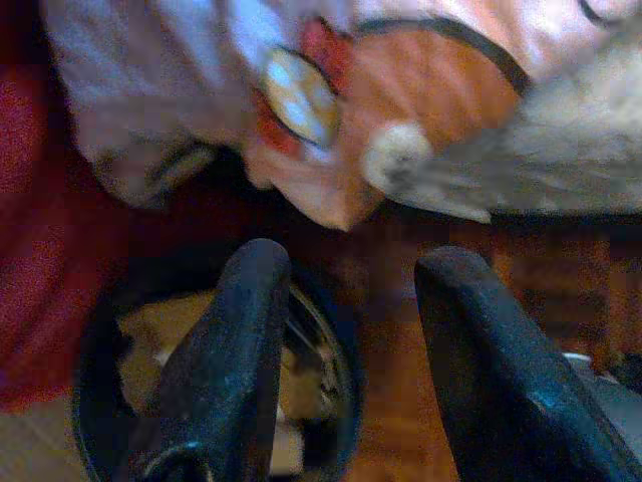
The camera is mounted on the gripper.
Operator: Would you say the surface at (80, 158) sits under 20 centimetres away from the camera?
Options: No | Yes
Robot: No
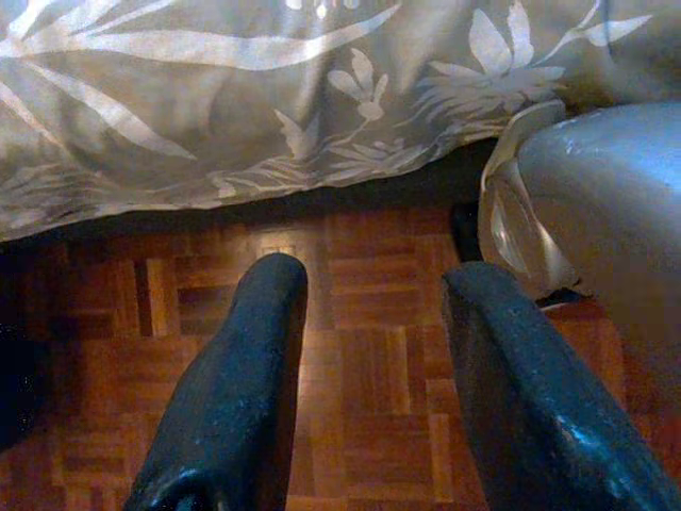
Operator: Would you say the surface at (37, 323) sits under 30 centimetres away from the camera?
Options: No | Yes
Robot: No
